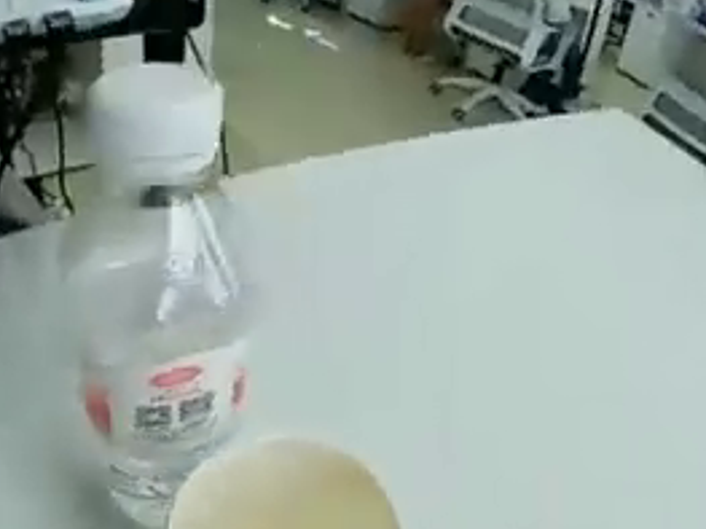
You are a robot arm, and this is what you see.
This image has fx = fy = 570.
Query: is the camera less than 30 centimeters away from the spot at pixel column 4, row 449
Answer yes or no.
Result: Yes
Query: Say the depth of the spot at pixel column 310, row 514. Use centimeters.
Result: 15.2 centimeters.
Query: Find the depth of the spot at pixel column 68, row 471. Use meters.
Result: I'd say 0.211 meters.
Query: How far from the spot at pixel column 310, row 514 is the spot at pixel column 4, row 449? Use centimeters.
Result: Roughly 15.4 centimeters.
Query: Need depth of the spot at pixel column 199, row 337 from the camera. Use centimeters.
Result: 14.3 centimeters.
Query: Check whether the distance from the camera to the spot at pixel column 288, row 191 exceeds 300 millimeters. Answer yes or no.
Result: Yes
